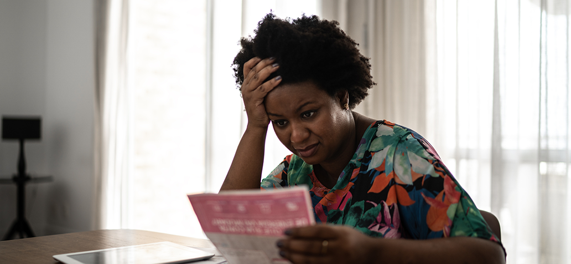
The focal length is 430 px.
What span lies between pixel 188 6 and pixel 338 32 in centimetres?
278

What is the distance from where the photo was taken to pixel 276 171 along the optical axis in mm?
1359

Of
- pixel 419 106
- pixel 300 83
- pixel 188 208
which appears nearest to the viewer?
pixel 300 83

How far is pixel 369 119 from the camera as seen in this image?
1185mm

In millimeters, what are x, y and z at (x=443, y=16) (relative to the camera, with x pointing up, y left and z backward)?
(574, -786, -2145)

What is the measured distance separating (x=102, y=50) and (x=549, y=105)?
3.27 m

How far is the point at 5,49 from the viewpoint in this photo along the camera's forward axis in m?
4.20

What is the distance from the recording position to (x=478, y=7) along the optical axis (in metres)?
2.03

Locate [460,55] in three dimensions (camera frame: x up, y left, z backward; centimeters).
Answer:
(37, -85, -209)

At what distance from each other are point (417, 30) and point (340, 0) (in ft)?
1.51

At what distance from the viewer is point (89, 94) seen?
4.00 m

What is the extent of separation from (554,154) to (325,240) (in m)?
1.66

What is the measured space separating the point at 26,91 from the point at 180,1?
200cm

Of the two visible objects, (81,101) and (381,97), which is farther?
(81,101)

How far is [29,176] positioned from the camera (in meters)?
3.90

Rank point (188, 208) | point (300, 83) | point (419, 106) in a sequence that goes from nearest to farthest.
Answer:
point (300, 83)
point (419, 106)
point (188, 208)

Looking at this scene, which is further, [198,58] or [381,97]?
[198,58]

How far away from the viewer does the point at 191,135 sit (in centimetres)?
352

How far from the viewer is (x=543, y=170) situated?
189cm

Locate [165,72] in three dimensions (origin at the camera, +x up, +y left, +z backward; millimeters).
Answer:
(500, 1021, -3656)

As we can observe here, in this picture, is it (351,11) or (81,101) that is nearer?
(351,11)

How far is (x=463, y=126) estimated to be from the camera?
82.6 inches

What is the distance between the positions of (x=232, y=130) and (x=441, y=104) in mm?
1351
